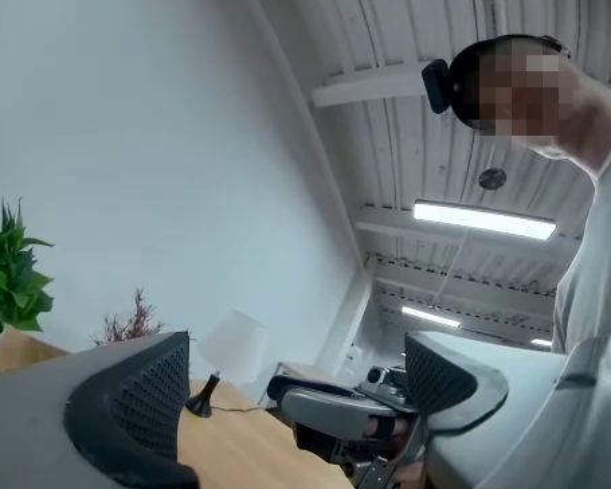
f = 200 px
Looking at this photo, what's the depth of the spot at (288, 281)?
Around 1.8 m.
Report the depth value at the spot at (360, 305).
I'd say 2.9 m.
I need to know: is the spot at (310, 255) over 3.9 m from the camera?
no
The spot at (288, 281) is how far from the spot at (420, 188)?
I'd say 1.6 m.
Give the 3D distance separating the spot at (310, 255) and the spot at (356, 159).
They're about 1.1 m apart.
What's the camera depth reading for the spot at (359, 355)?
Around 3.3 m.
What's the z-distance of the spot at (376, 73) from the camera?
Somewhere near 1.1 m.
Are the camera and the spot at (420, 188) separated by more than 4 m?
no
